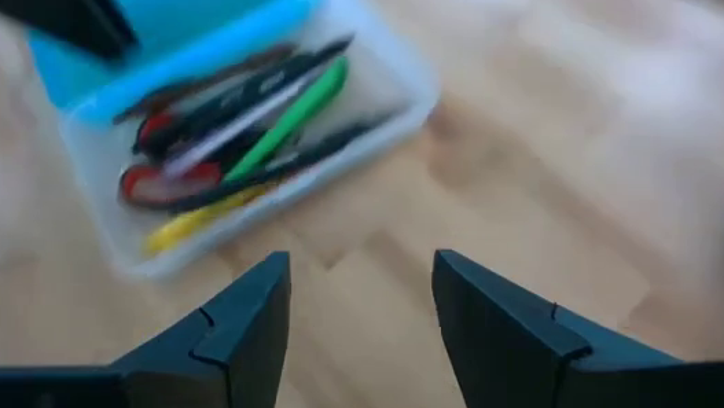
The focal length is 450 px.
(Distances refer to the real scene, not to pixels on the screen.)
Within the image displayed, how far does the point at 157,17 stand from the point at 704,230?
40.9 centimetres

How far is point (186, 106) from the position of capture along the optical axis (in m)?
0.31

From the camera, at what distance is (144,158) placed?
29.3 centimetres

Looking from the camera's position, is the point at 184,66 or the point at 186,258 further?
the point at 184,66

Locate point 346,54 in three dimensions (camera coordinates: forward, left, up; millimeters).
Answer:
(329, 12, 110)

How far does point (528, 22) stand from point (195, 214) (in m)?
0.28

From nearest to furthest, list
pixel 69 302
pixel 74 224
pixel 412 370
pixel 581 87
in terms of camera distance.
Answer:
pixel 412 370 < pixel 69 302 < pixel 74 224 < pixel 581 87

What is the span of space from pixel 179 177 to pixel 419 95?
17.0cm

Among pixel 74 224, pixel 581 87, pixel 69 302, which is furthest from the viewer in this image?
pixel 581 87

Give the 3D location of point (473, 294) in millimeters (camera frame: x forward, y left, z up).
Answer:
(86, -21, -17)

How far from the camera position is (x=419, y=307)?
25.3 cm

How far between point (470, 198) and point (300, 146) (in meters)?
0.11

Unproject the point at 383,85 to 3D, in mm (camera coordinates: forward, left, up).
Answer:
(316, -15, 83)

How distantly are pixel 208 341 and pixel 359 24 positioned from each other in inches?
12.66

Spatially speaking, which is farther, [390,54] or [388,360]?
[390,54]

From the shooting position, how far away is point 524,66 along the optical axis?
0.32 metres

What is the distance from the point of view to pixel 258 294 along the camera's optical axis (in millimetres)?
79

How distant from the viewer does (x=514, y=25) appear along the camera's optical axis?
340mm

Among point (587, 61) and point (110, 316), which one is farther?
point (587, 61)

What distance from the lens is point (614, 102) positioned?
308 millimetres

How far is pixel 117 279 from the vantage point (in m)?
0.27

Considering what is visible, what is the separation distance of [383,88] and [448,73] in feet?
0.16

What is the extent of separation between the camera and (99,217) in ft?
0.93
